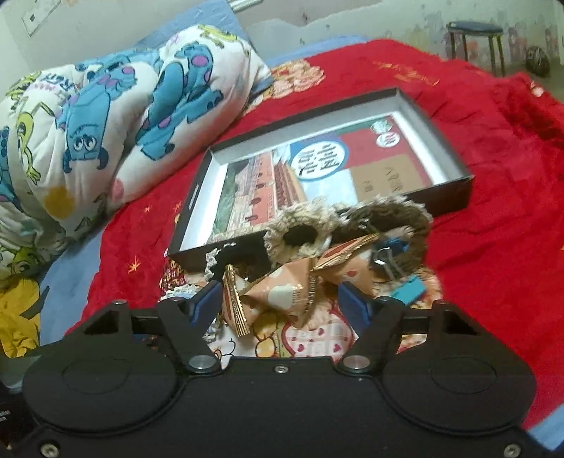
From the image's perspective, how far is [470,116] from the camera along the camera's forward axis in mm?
260

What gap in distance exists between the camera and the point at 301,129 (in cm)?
38.4

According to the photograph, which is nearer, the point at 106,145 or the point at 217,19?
the point at 106,145

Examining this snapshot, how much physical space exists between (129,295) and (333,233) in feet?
0.91

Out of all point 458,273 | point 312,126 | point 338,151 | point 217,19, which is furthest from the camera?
point 217,19

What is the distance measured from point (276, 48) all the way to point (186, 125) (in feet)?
2.90

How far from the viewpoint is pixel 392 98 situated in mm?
335

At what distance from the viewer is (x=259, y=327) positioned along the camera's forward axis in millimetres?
219

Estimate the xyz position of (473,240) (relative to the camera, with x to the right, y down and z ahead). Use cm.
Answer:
(16.3, 1.6, 17.9)

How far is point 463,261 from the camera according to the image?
0.572 ft

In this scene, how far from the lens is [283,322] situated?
0.701 feet

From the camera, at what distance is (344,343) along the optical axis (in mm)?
181

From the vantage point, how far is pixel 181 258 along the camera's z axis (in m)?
0.28

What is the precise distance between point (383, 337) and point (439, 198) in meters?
0.18

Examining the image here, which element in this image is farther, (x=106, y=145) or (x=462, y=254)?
(x=106, y=145)

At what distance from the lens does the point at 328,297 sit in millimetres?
213

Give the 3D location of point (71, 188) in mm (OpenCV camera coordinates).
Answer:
(-447, -70, 426)

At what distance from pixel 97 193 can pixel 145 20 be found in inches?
39.21

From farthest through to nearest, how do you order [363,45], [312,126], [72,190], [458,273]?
1. [363,45]
2. [72,190]
3. [312,126]
4. [458,273]

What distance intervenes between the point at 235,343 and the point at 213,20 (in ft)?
4.19

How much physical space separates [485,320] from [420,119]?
247 mm

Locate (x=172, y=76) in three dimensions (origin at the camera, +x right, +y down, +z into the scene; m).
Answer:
(-0.220, -0.295, 0.445)

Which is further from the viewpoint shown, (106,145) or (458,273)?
(106,145)
